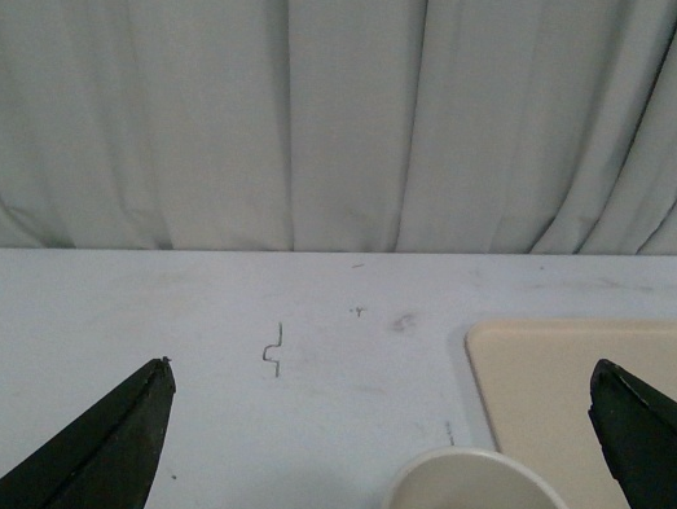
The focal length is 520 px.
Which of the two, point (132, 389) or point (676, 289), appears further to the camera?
point (676, 289)

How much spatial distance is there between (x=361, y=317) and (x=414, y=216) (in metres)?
0.137

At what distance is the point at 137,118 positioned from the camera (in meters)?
0.506

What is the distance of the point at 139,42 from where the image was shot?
0.452 metres

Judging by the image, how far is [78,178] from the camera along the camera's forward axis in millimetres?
537

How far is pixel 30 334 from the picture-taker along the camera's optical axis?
19.10 inches

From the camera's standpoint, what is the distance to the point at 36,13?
43.1cm

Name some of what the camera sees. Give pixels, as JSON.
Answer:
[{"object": "plate", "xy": [583, 382]}]

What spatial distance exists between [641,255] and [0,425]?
69.4 cm

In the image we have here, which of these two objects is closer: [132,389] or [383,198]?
[132,389]

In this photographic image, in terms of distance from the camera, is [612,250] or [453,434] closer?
[453,434]

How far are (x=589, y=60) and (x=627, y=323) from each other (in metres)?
0.256

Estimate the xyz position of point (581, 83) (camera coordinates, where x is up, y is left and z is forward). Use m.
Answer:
(0.164, -0.233, 0.496)

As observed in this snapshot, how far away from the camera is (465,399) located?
43.2cm

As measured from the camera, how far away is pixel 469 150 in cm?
52.6

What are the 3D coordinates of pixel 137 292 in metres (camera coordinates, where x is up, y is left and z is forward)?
(-0.040, 0.214, 0.545)

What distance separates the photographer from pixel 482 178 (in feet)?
1.796

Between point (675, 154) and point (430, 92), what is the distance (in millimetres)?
267
